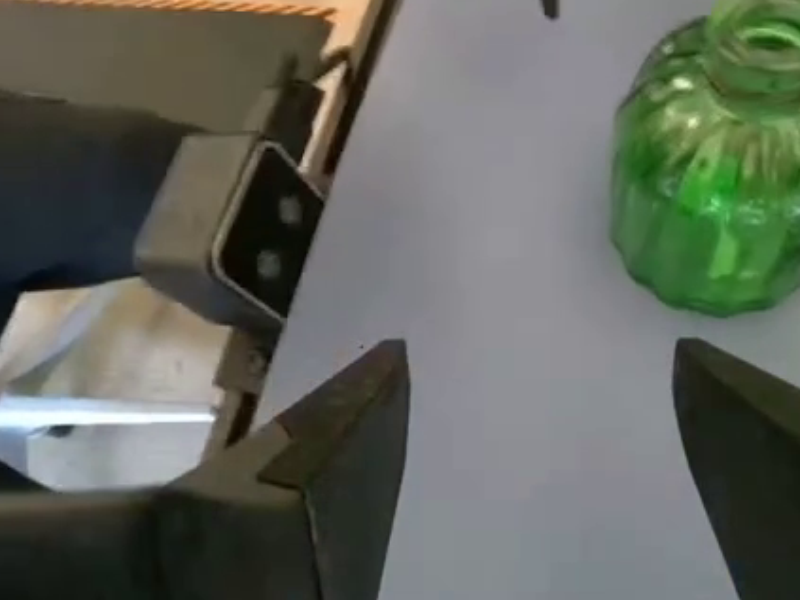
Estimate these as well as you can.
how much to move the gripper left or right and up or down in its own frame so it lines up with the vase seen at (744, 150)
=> 0.047m to the right, then 0.032m up.
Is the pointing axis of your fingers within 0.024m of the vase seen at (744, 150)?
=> No.
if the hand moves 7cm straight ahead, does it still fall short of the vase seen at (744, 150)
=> No.
